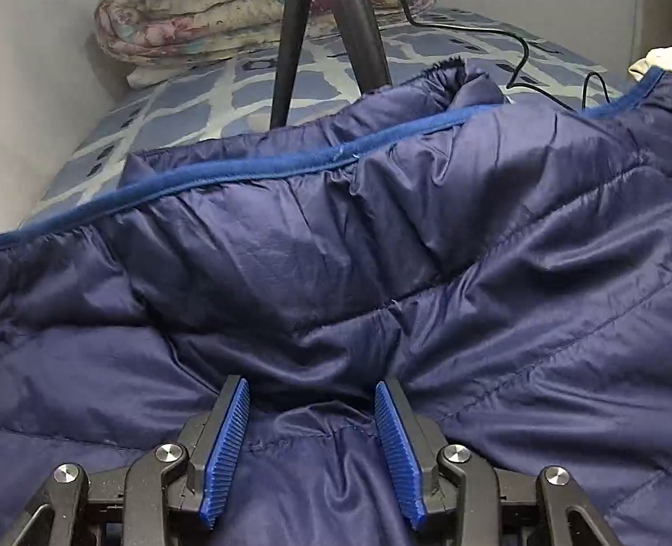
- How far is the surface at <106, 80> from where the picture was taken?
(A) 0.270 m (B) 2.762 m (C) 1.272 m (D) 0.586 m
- (D)
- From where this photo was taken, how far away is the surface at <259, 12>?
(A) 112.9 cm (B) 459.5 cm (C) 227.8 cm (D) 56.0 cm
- (D)
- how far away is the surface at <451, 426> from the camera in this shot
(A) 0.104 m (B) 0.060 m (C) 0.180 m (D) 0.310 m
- (A)
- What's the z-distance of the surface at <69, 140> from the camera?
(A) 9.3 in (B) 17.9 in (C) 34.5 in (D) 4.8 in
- (B)
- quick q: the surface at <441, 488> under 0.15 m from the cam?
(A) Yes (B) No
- (A)
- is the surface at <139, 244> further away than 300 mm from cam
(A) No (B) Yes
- (A)
